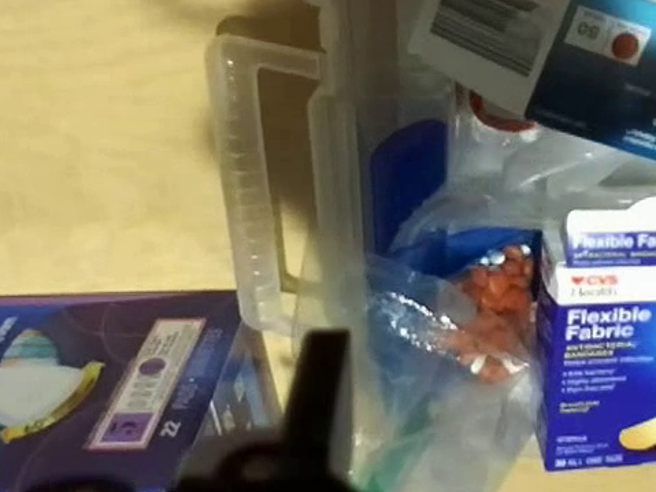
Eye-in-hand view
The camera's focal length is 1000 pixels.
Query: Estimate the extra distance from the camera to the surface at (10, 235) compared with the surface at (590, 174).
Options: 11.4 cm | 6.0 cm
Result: 11.4 cm
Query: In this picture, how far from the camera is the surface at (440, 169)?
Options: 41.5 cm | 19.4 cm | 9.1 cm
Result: 41.5 cm
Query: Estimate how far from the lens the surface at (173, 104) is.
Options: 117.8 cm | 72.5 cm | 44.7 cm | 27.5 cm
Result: 44.7 cm
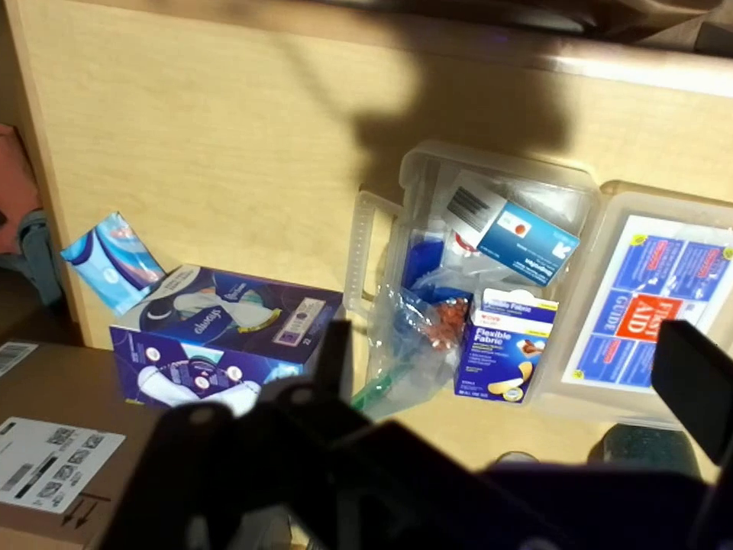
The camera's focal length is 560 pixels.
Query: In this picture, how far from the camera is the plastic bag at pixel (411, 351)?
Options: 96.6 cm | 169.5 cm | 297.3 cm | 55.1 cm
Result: 55.1 cm
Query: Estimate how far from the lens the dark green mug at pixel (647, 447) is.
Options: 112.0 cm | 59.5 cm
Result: 59.5 cm
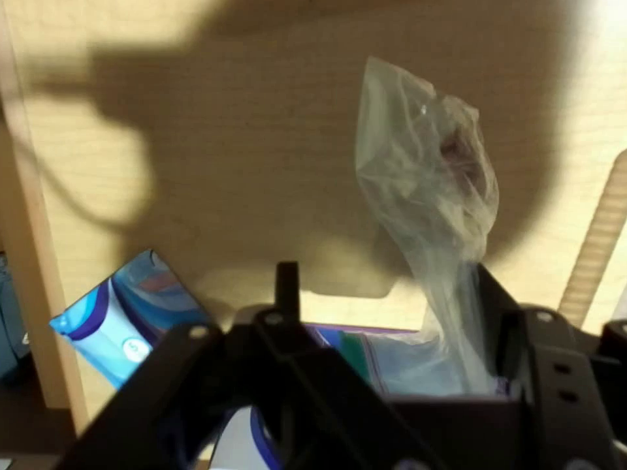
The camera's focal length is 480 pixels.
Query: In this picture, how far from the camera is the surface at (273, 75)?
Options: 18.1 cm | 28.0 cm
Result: 28.0 cm
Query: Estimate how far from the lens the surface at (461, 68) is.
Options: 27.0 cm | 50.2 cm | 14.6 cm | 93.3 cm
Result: 27.0 cm
